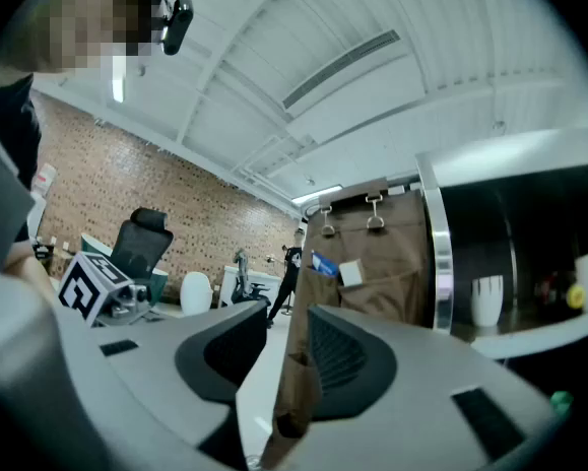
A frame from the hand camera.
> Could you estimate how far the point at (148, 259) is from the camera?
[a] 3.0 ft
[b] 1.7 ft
[a]
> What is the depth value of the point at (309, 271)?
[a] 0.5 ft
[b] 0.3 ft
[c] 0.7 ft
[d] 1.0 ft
[d]
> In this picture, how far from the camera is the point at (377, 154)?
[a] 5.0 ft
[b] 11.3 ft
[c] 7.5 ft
[c]
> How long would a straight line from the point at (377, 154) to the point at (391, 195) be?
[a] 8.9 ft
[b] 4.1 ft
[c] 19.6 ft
[a]
